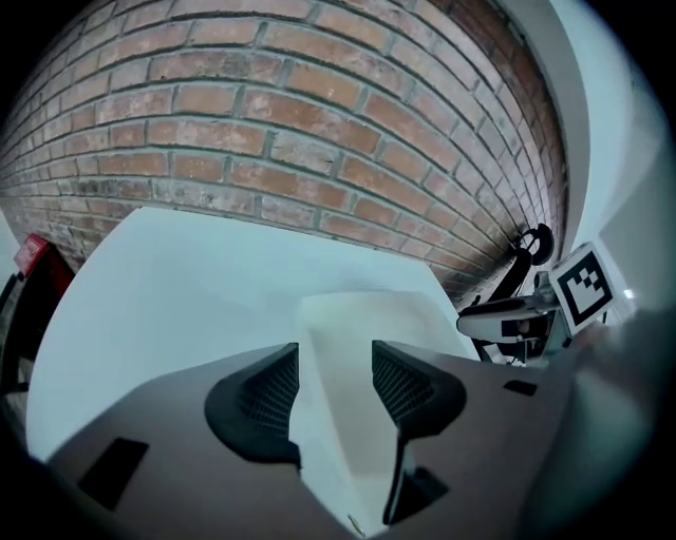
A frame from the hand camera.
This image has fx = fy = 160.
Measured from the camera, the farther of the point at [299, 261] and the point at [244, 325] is the point at [299, 261].
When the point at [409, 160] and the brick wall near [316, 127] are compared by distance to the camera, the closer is the brick wall near [316, 127].
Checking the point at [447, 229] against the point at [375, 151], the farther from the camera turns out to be the point at [447, 229].
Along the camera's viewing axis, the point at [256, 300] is 22 cm out.
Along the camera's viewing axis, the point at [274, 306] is 22 cm out.
